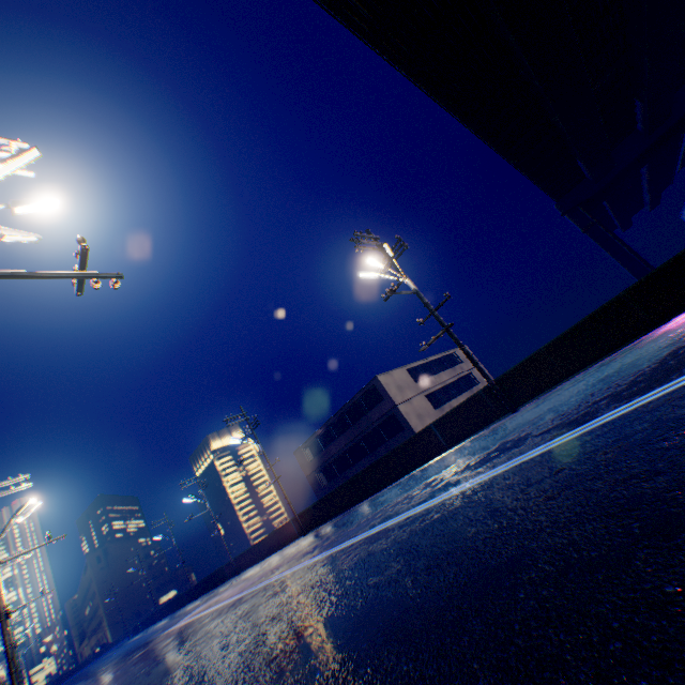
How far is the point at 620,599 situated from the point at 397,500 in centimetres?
914

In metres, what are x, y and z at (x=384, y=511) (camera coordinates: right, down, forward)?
(1.21, 4.81, 9.77)

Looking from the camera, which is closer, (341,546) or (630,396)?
(630,396)

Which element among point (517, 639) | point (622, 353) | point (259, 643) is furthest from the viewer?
point (622, 353)

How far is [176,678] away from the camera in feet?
21.2

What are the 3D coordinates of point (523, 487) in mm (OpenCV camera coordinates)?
(2212, 1768, 4176)

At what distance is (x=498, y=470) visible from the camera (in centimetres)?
582

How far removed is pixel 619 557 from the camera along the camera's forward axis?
1.99 metres

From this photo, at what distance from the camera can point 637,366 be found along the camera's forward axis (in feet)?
21.6

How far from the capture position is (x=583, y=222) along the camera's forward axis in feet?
128

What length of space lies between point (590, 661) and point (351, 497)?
19.2 m

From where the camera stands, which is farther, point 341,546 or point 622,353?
point 622,353

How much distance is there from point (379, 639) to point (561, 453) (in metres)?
3.22

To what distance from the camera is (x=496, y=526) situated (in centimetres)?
359

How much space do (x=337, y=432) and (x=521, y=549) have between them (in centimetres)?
3314

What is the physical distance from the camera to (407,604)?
318 centimetres

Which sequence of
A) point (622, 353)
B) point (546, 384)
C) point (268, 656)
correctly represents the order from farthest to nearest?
point (546, 384) > point (622, 353) > point (268, 656)

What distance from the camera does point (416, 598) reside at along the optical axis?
10.4 feet

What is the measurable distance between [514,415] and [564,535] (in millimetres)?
10008

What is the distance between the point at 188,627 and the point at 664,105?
49743 mm

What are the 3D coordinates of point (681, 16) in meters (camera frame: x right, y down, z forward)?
(20.23, -19.46, 20.45)

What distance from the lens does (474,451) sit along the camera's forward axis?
31.8 ft

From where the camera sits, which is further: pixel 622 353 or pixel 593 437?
pixel 622 353
